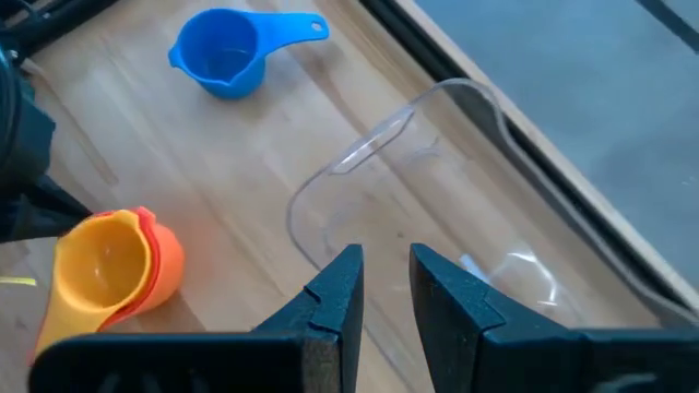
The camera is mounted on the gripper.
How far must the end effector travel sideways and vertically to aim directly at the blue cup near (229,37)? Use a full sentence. Lining the jaws up with the blue cup near (229,37) requires a translation of 13.5 cm to the left and 8.1 cm up.
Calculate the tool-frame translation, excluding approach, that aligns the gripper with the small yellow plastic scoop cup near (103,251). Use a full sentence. The in-plane displacement from the gripper axis to the small yellow plastic scoop cup near (103,251) amounts to 21.6 cm to the left and 8.5 cm down.
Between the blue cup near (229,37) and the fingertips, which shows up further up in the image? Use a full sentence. In the image, the blue cup near (229,37) appears further up.
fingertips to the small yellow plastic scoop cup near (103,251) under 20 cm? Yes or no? no
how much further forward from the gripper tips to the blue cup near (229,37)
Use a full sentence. Counting only the direction the gripper points, the blue cup near (229,37) is ahead of the jaw tips by 28.3 cm.
